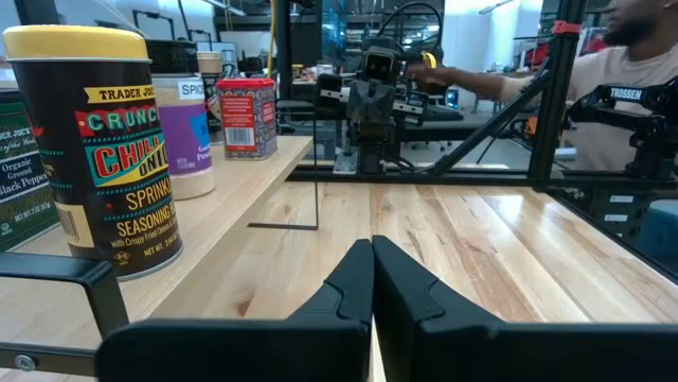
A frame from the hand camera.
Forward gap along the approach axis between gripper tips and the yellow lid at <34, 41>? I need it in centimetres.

Approx. 4.3 cm.

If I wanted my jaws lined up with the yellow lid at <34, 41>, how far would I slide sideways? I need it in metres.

Left by 0.126 m.

